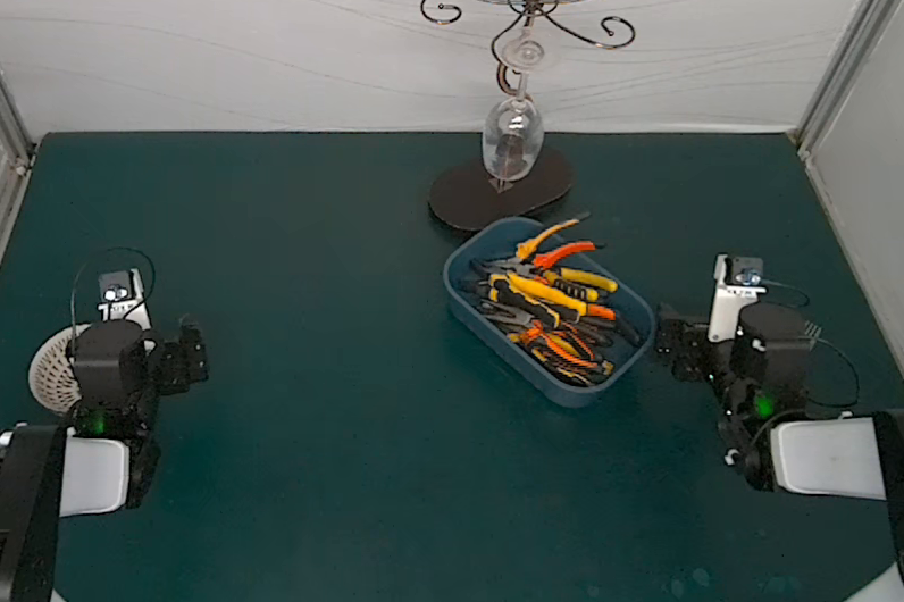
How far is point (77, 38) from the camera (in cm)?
113.2
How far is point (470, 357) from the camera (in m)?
1.022
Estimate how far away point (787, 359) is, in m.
0.737
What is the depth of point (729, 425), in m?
0.768
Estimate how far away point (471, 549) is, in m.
0.867
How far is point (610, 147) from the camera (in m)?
1.240
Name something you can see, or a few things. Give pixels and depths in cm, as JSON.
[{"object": "clear wine glass", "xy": [511, 135], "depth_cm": 100.9}, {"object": "black metal glass stand", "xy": [465, 202], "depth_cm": 115.2}]
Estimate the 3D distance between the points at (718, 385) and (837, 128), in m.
0.609
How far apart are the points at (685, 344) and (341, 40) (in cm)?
59.6
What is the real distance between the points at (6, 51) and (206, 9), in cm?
29.9
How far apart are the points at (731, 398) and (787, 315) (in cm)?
9.4
